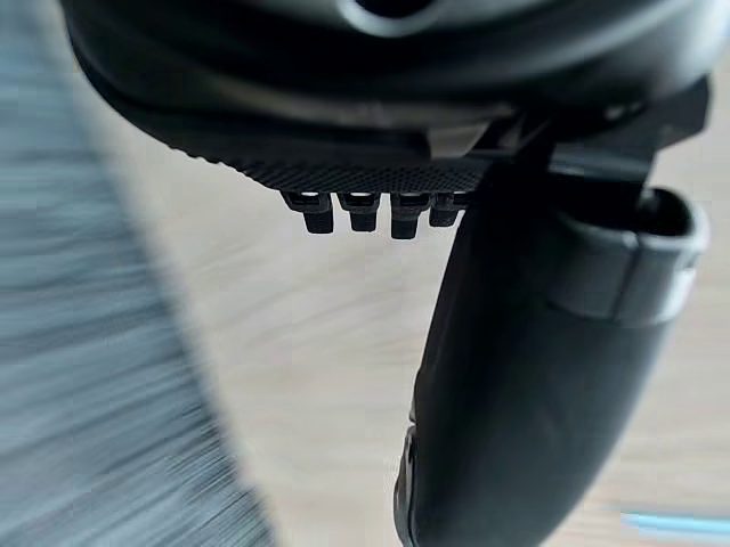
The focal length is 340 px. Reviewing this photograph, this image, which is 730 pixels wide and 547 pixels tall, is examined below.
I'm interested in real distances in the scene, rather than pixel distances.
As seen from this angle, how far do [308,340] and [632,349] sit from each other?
0.50 meters

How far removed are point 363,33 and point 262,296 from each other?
1.760 feet

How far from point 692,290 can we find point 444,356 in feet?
1.20

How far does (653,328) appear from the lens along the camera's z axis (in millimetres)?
49

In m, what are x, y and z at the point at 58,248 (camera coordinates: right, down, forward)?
(-0.496, -0.064, 0.522)

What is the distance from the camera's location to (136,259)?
1.954ft

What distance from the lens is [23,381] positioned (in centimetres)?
45.7

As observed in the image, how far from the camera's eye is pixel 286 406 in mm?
591

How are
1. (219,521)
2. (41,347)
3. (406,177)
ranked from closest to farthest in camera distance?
(406,177) → (41,347) → (219,521)

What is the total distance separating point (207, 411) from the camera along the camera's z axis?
624 millimetres

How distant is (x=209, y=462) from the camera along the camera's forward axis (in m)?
0.61

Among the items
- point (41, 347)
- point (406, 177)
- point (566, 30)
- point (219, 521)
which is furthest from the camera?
point (219, 521)

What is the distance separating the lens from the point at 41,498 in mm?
439

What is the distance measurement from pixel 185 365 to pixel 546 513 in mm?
677

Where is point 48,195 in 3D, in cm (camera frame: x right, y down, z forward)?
(-51.8, -14.8, 52.6)

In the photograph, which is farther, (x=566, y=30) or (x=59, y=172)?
(x=59, y=172)

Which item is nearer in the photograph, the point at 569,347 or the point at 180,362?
the point at 569,347

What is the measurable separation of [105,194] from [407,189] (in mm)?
711

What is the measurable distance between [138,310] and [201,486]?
12.65 inches

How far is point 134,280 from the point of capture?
0.59m

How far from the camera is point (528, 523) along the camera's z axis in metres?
0.07

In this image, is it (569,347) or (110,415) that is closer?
(569,347)

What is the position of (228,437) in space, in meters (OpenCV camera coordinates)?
(-0.286, 0.277, 0.643)
